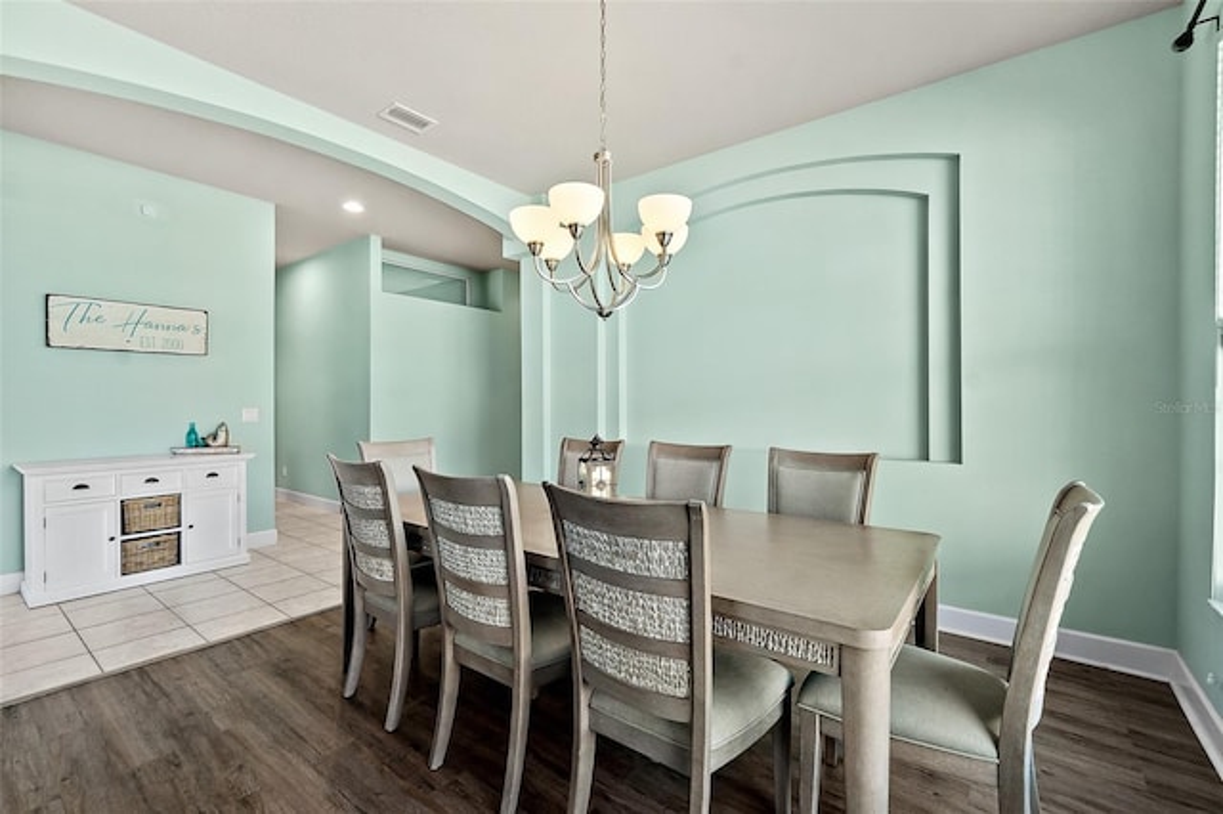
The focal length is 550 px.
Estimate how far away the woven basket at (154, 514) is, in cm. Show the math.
Opposite edges: (121, 517), (180, 511)
Real size ≈ 40.8 cm
Size in the image = √((180 - 121)² + (517 - 511)²) = 59 px
Depth = focal length × real size / size in the image = 550 × 40.8 / 59 = 380.3 cm
